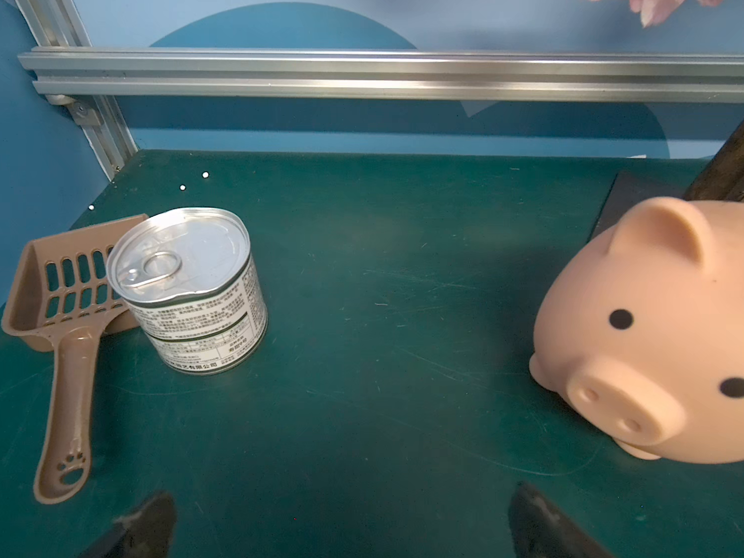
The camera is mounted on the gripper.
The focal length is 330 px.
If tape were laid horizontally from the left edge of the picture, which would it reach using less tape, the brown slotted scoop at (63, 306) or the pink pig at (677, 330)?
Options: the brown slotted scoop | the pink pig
the brown slotted scoop
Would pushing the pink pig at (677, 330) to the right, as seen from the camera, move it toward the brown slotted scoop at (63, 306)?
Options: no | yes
no
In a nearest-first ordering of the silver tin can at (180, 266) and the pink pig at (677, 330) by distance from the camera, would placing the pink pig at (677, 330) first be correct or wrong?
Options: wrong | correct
correct
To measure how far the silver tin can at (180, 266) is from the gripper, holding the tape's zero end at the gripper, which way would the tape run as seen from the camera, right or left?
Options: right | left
left
